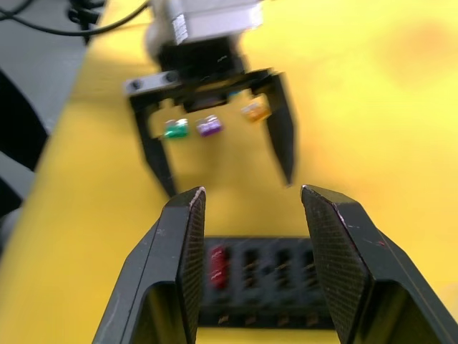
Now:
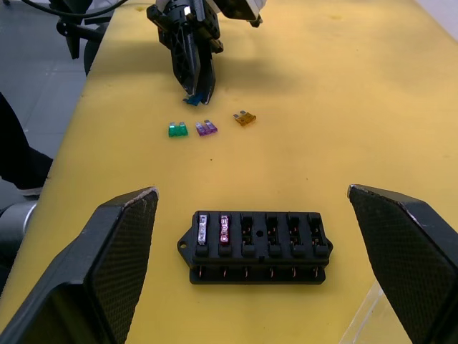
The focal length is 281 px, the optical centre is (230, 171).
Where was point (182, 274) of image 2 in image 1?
hidden
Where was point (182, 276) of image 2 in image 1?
hidden
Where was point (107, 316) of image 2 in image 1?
on the gripper
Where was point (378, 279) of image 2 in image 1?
on the gripper
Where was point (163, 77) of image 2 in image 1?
hidden
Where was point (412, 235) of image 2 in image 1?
on the gripper
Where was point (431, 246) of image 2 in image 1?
on the gripper
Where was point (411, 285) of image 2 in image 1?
on the gripper
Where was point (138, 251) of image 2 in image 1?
on the gripper
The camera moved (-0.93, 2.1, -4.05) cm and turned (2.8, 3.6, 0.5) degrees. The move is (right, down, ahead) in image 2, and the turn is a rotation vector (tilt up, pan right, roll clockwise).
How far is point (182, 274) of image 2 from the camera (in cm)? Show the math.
In image 1: hidden, so can't triangulate
Estimated depth ≈ 21.2 cm
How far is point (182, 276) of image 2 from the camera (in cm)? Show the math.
In image 1: hidden, so can't triangulate
Estimated depth ≈ 21.2 cm
